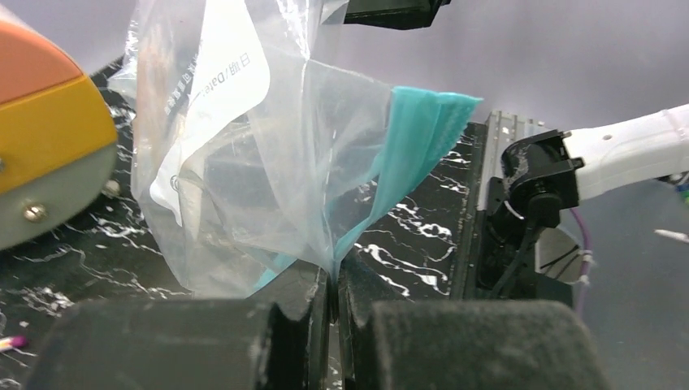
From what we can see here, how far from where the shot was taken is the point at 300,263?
0.351 ft

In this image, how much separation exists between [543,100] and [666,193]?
0.24 meters

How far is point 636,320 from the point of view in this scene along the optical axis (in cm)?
41.4

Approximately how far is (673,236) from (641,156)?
0.874 ft

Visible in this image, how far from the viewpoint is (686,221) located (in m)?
0.52

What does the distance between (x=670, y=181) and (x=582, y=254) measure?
27.4 centimetres

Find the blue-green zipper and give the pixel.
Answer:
(418, 130)

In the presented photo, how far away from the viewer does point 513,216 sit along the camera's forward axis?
0.42m

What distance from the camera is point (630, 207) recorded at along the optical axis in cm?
53.5

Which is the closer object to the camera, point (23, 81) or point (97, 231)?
point (23, 81)

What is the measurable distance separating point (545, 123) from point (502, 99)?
93 millimetres

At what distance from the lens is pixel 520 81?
0.61 meters

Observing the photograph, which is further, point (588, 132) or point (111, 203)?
point (111, 203)

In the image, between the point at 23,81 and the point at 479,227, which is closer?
the point at 23,81

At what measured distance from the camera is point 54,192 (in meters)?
0.38

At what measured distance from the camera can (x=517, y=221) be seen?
16.61 inches

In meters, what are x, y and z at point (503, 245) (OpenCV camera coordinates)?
(0.215, 0.062, 0.455)

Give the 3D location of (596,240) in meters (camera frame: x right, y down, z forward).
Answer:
(0.364, 0.059, 0.488)
